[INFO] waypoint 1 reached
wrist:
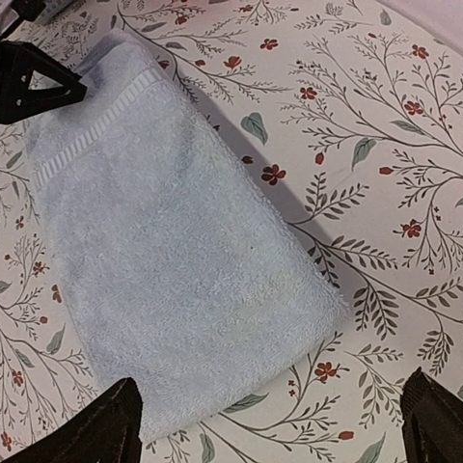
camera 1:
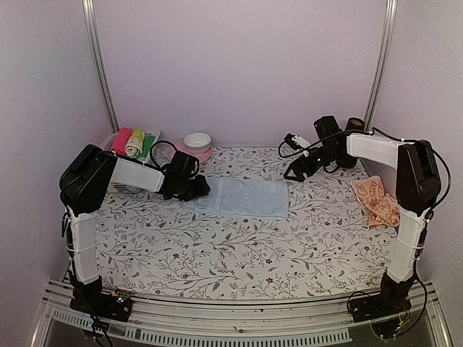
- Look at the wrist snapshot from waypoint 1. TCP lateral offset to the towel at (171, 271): 7 centimetres to the left
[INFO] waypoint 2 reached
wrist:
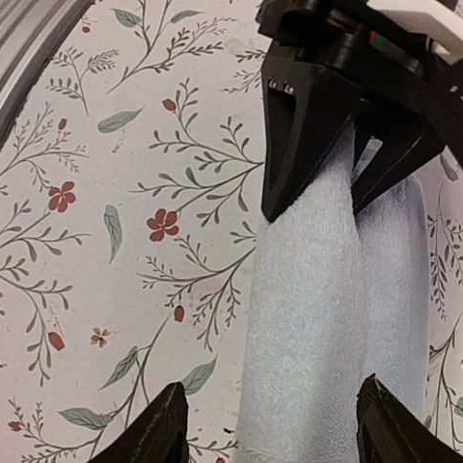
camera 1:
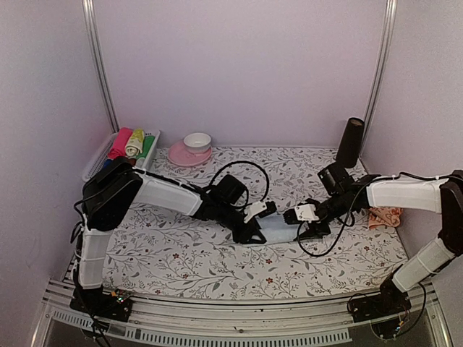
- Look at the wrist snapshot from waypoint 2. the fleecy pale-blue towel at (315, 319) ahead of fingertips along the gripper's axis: 4 centimetres
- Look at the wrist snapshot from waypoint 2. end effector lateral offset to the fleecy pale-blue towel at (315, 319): 2 centimetres to the right
